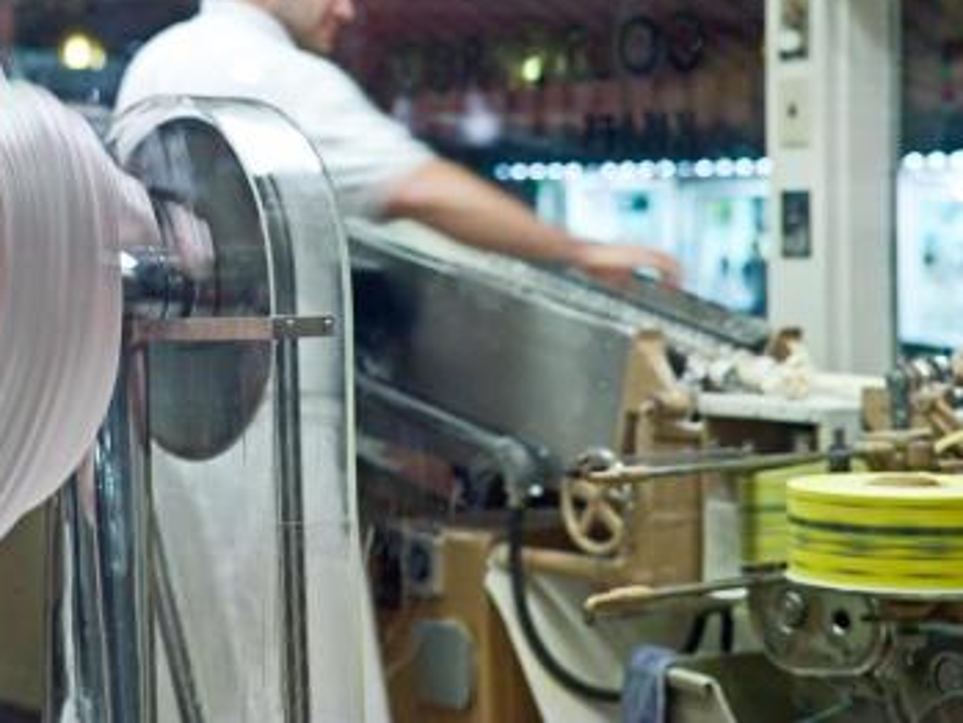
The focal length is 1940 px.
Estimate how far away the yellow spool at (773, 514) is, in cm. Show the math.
Endpoints: (780, 467), (780, 565)
Real size ≈ 10.7 cm
Apparent size = 565 - 467 = 98 px
Depth = focal length · real size / apparent size = 1940 · 10.7 / 98 = 211.8 cm
